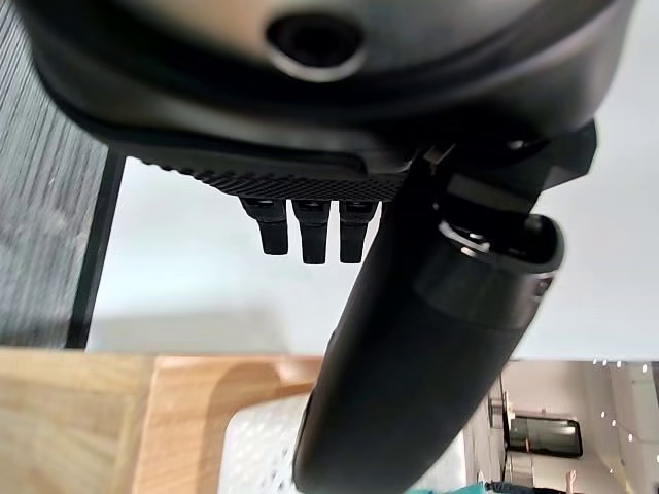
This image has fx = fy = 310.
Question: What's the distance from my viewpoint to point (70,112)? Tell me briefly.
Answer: 5.2 centimeters.

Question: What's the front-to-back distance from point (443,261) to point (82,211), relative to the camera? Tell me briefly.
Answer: by 53.5 centimeters

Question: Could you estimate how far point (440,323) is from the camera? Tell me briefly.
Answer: That's 6.8 centimeters.

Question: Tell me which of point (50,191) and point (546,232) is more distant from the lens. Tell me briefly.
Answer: Point (50,191) is deeper.

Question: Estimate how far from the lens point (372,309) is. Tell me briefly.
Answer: Maybe 7.4 centimeters.

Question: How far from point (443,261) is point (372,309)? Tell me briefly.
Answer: 2.1 centimeters or so.

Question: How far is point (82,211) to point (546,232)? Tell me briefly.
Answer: Close to 76.6 centimeters.

